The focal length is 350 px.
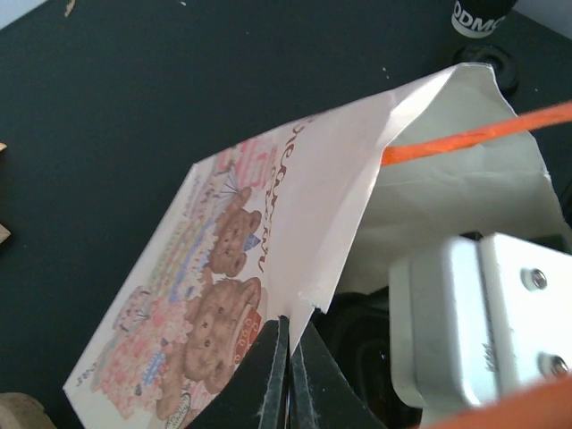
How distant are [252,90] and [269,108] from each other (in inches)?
1.42

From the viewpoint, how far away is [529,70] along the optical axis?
46.5 centimetres

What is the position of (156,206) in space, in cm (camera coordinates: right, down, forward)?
(-14.5, -1.2, 39.2)

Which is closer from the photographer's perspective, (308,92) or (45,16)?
(308,92)

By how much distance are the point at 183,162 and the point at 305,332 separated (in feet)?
1.200

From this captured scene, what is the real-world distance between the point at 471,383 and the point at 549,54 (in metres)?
0.572

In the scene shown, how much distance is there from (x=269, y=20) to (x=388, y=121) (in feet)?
1.556

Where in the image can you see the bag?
(295, 206)

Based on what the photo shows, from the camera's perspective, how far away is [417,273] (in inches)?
3.87

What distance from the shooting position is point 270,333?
0.081 meters

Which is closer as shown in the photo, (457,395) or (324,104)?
(457,395)

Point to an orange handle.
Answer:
(474, 134)

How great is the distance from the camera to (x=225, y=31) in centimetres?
48.9

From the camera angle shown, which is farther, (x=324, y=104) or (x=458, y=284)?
(x=324, y=104)

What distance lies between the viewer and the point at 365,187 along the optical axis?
0.315ft

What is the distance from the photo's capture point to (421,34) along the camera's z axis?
49.0 cm

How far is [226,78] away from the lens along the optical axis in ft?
1.503

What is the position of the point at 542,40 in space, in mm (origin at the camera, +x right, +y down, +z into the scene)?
(356, -246, 485)

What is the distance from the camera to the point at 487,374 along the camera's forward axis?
0.256 feet
